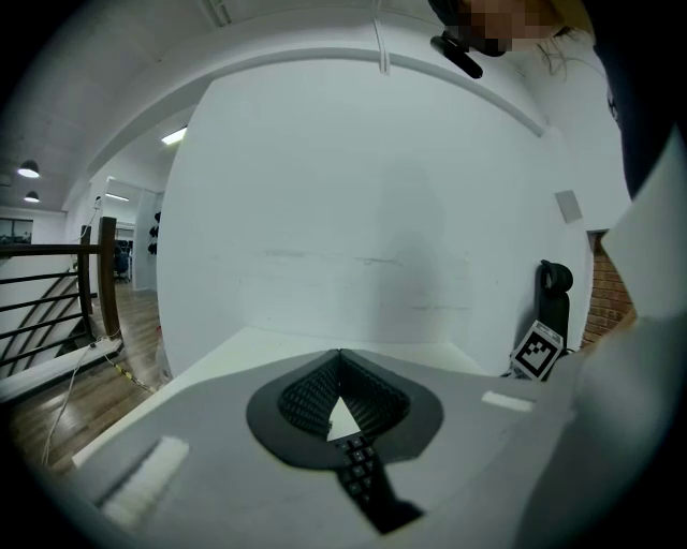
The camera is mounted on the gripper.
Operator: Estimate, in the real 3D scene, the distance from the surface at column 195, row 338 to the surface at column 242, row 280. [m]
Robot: 0.398 m.
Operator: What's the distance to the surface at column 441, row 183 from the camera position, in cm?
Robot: 51.2 cm.
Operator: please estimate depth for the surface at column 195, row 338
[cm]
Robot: 55.3 cm.
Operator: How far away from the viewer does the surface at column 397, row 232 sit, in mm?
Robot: 525 mm.
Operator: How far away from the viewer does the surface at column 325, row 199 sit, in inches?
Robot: 20.4 in.
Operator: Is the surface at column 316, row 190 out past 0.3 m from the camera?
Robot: Yes.
